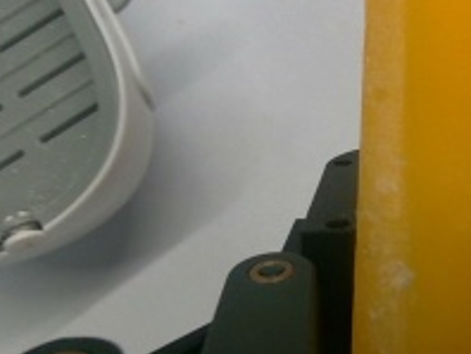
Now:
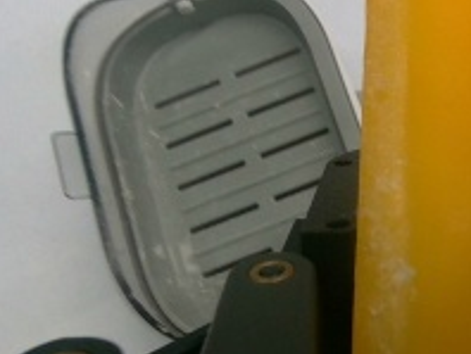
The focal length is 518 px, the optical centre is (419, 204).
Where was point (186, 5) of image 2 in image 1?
out of view
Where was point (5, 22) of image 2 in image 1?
out of view
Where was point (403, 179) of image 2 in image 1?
moved
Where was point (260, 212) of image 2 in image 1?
[4, 114]
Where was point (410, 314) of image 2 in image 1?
moved
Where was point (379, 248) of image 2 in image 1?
moved
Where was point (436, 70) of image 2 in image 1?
moved
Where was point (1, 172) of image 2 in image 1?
out of view
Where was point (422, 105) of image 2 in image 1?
moved
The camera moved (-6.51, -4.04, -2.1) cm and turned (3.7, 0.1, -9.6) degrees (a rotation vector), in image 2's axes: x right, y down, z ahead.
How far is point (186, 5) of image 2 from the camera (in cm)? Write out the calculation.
In image 1: out of view, so can't triangulate
Depth ≈ 18.0 cm
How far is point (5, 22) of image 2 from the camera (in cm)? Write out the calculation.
In image 1: out of view, so can't triangulate
Depth ≈ 21.2 cm
